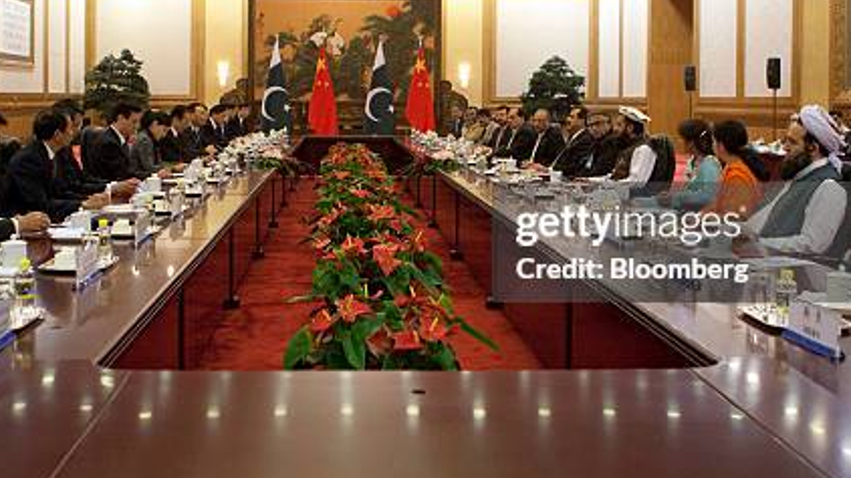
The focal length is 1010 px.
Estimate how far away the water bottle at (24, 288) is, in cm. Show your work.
Opposite edges: (23, 258), (26, 308)
Actual size: about 12.0 cm
Apparent size = sqrt((26 - 23)^2 + (308 - 258)^2) = 50 px
Depth = focal length * actual size / apparent size = 1010 * 12.0 / 50 = 242.4 cm
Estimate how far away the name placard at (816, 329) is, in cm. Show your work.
Opposite edges: (783, 331), (843, 354)
Actual size: about 13.7 cm
Apparent size = sqrt((843 - 783)^2 + (354 - 331)^2) = 64 px
Depth = focal length * actual size / apparent size = 1010 * 13.7 / 64 = 216.2 cm
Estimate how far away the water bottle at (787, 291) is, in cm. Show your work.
Opposite edges: (785, 267), (783, 316)
Actual size: about 11.6 cm
Apparent size = sqrt((785 - 783)^2 + (316 - 267)^2) = 49 px
Depth = focal length * actual size / apparent size = 1010 * 11.6 / 49 = 239.1 cm
